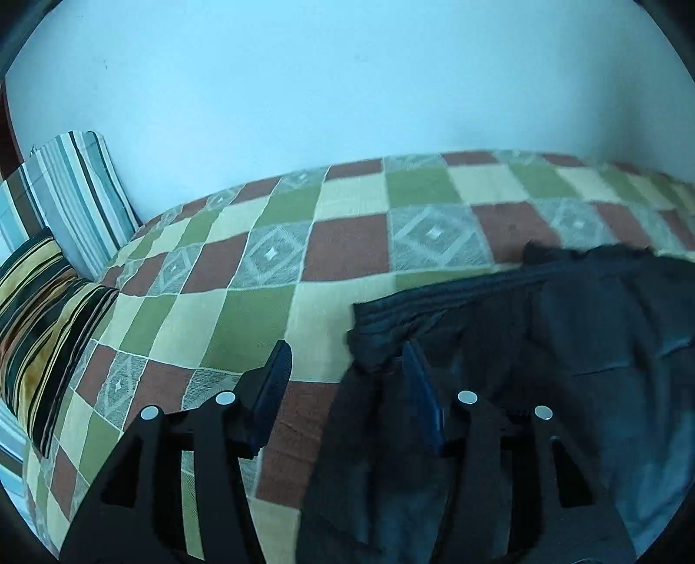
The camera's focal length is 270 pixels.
point (301, 493) depth estimate: 13.5 centimeters.
est. distance point (190, 174) to point (182, 442): 65.8 centimeters.
point (301, 493)–point (293, 220) distance: 31.7 centimeters.
depth to point (198, 231): 42.5 centimeters.
nearest pick (point (251, 114), point (182, 442)): Point (182, 442).
point (293, 220) observed depth: 35.5 centimeters.
farther from lens, point (190, 174) or point (467, 130): Point (190, 174).
